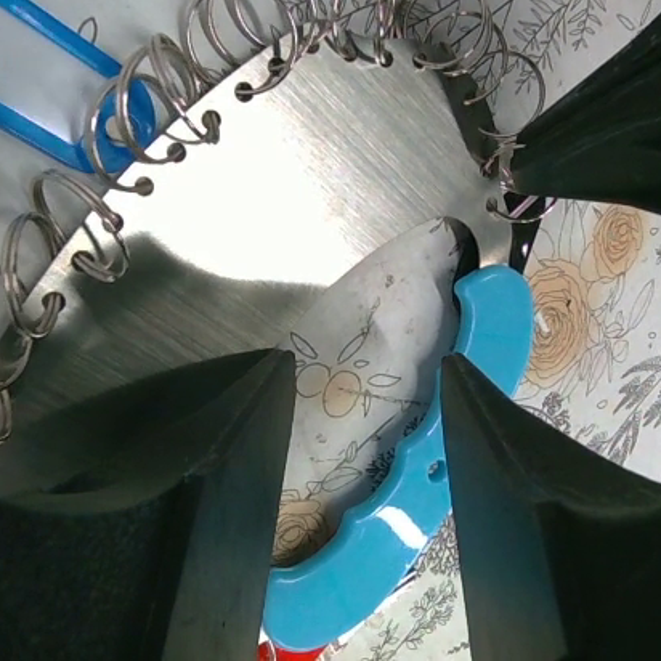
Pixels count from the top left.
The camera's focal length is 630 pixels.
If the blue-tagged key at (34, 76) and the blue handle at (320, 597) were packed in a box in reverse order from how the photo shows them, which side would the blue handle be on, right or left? Left
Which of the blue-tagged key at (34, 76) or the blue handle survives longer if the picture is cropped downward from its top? The blue handle
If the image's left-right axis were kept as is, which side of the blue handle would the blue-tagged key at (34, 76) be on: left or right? Left
